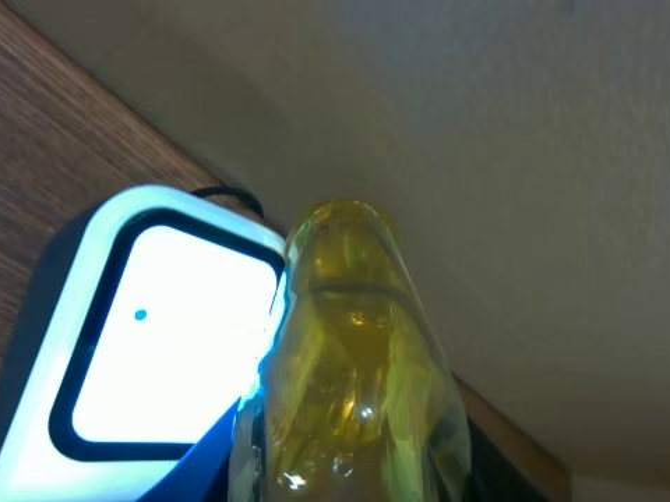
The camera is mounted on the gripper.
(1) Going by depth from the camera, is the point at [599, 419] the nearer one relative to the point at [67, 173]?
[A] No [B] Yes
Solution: [A]
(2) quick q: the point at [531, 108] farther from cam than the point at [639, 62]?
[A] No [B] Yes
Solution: [B]
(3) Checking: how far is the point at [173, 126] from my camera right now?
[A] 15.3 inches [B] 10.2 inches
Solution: [B]
